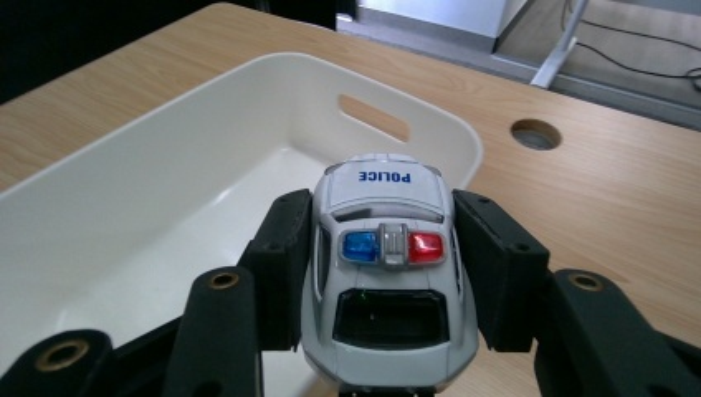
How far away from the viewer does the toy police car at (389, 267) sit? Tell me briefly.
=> I'd estimate 2.9 in.
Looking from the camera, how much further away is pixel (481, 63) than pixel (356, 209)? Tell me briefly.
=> Around 61.9 in, I think.
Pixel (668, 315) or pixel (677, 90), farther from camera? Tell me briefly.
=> Pixel (677, 90) is further away.
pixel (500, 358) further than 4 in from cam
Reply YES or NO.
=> YES
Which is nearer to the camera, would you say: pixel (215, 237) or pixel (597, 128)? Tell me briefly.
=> Pixel (215, 237) is the nearer one.
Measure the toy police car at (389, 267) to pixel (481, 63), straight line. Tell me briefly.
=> Roughly 71.2 in in a straight line.
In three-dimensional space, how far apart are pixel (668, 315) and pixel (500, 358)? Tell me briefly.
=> Around 4.8 in, point to point.
